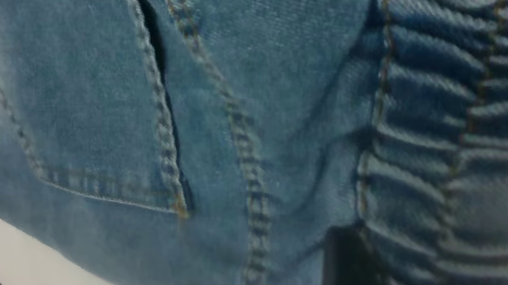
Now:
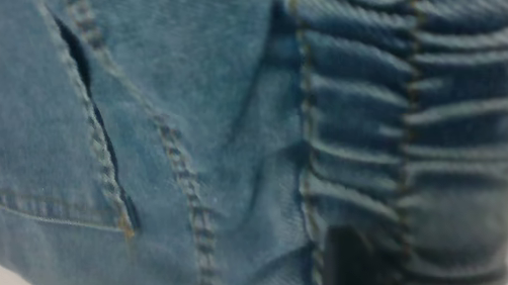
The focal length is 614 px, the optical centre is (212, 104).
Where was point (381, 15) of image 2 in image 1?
[465, 17]
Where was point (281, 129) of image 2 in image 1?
[352, 113]
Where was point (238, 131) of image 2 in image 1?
[310, 114]
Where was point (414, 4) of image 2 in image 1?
[497, 11]
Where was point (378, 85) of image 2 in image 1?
[456, 78]
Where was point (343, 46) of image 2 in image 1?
[427, 42]
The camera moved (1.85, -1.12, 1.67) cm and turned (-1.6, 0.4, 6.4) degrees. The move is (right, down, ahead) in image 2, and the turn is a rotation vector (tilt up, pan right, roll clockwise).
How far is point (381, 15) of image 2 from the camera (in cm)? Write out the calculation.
In image 1: (465, 17)
Lens distortion: small
With the camera's turn undone = (465, 17) rotated by (1.6, -0.4, -6.4) degrees = (449, -28)
Shift in x = 449 - 381 = 68 px
Pixels from centre = 449 - 212 = 237 px
Depth = (focal length × move right - pixels from centre × move ahead) / shift = (614 × 1.85 - 237 × 1.67) / 68 = (1135.9 - 395.79) / 68 = 740.11 / 68 = 10.9 cm
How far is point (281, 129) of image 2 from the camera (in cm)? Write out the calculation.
In image 1: (352, 113)
Lens distortion: small
With the camera's turn undone = (352, 113) rotated by (1.6, -0.4, -6.4) degrees = (347, 80)
Shift in x = 347 - 281 = 66 px
Pixels from centre = 347 - 212 = 135 px
Depth = (focal length × move right - pixels from centre × move ahead) / shift = (614 × 1.85 - 135 × 1.67) / 66 = (1135.9 - 225.45) / 66 = 910.45 / 66 = 13.8 cm
